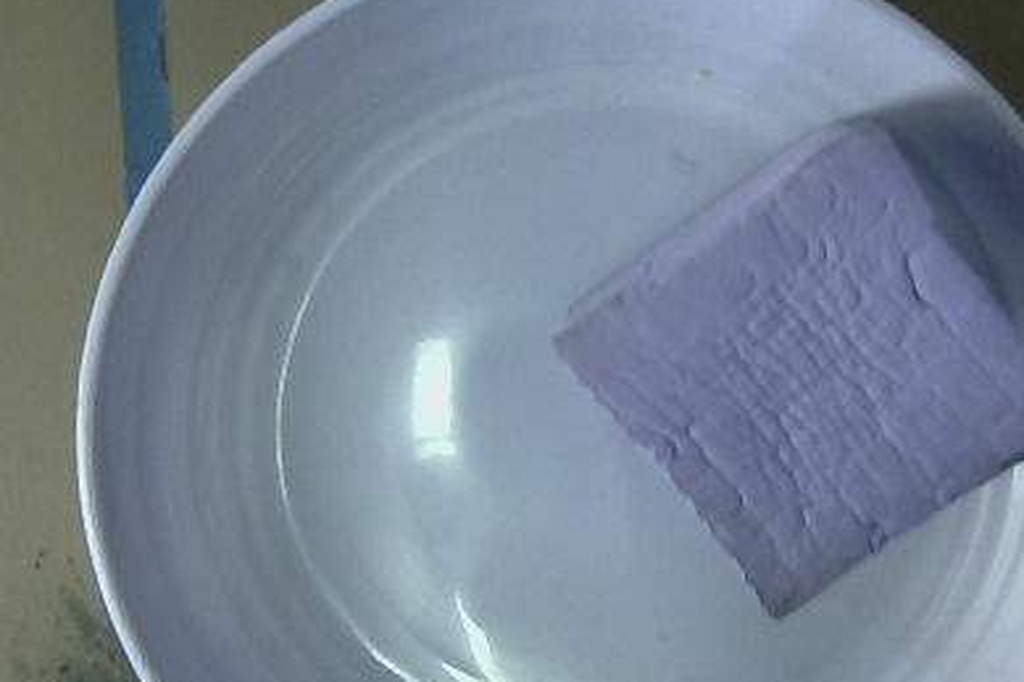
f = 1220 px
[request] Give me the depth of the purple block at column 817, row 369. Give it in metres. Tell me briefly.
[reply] The distance between the lens and the purple block at column 817, row 369 is 0.188 m.
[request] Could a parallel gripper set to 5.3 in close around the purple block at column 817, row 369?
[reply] yes
